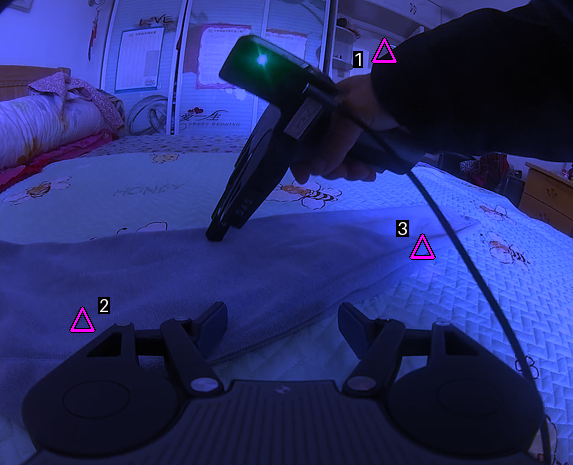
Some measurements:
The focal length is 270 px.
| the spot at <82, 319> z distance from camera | 12.8 centimeters. |
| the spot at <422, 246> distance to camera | 26.4 centimeters. |
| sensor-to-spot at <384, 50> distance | 245.9 centimeters. |
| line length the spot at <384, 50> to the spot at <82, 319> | 361.6 centimeters. |
